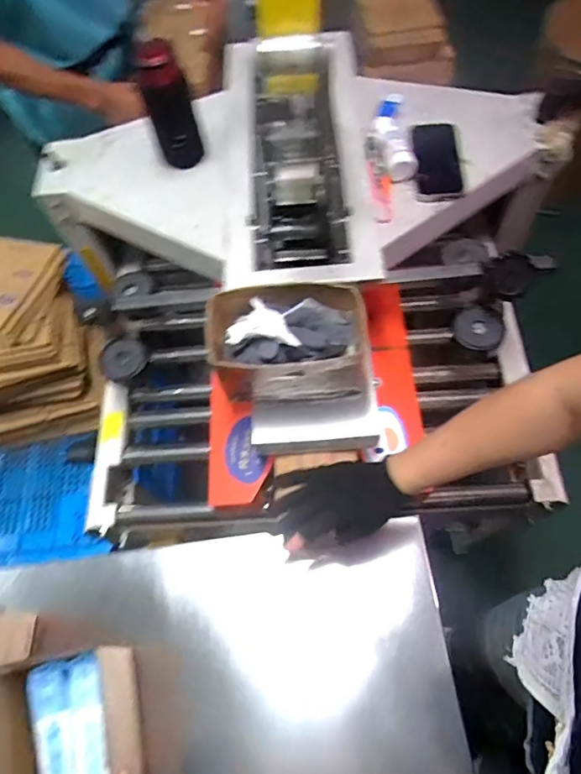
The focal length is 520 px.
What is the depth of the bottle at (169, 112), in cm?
80.0
